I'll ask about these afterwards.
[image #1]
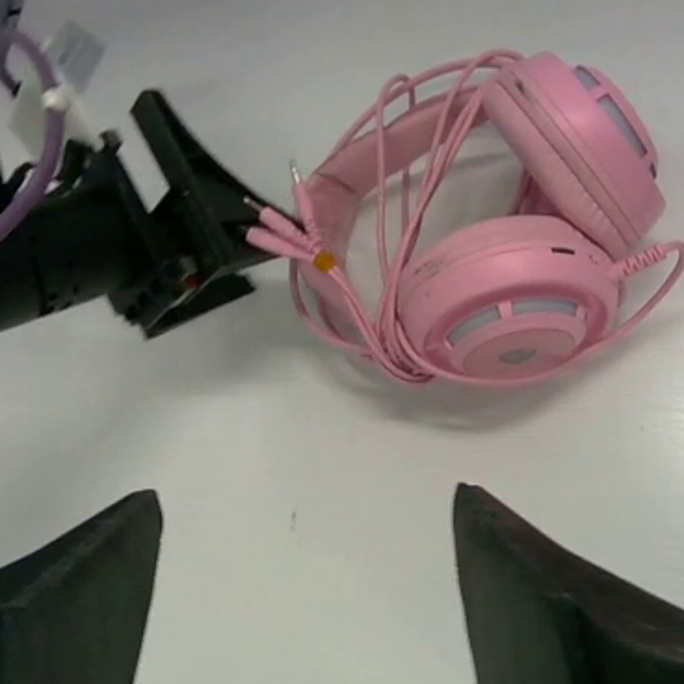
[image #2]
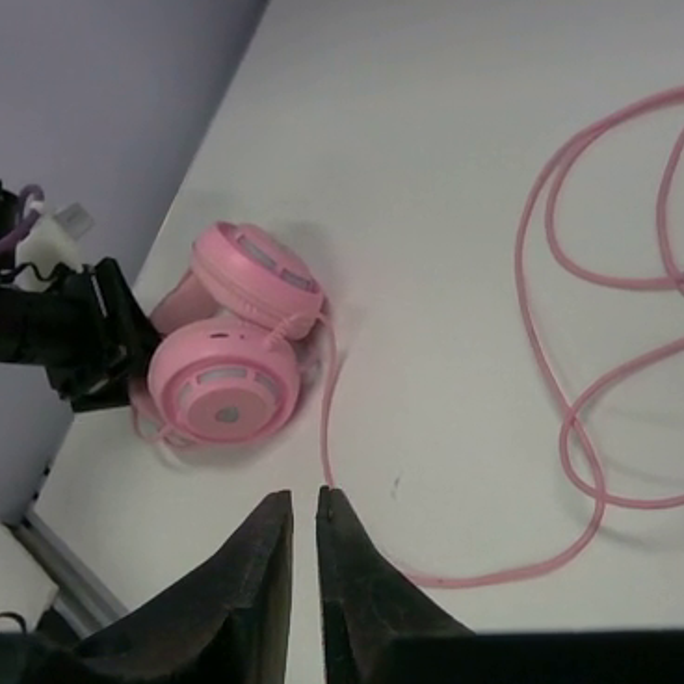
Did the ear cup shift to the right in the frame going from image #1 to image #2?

no

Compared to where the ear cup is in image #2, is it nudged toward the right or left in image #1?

right

